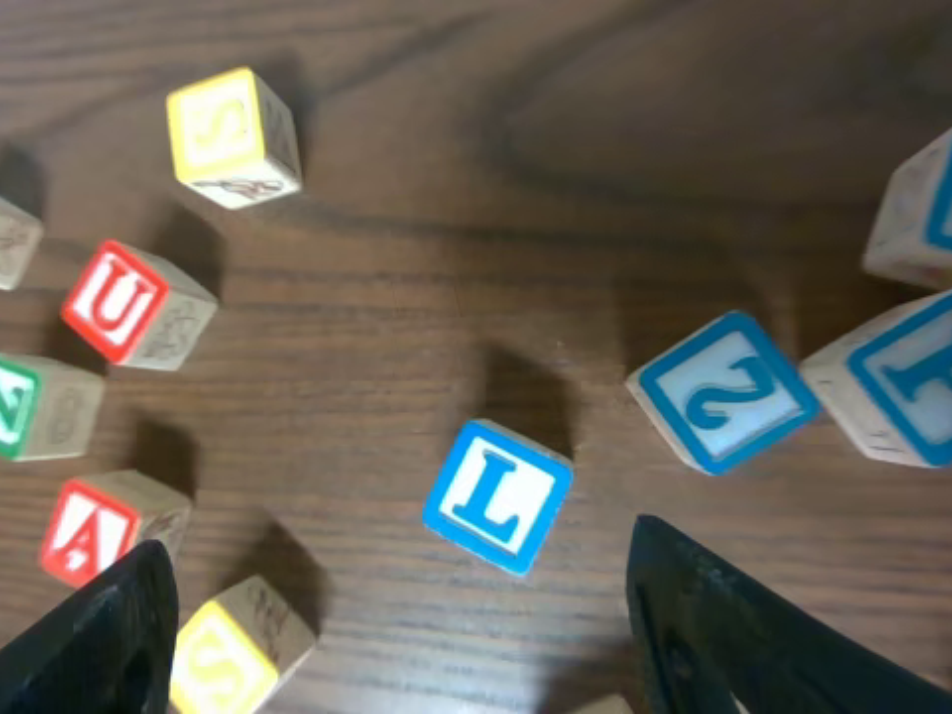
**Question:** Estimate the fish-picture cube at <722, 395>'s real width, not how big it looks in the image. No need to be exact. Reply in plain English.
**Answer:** Around 0.03 m across.

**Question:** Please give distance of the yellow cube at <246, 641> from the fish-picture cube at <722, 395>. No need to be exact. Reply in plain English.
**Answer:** That's roughly 0.14 m.

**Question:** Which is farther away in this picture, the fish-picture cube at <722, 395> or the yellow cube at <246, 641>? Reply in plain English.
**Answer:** The yellow cube is further.

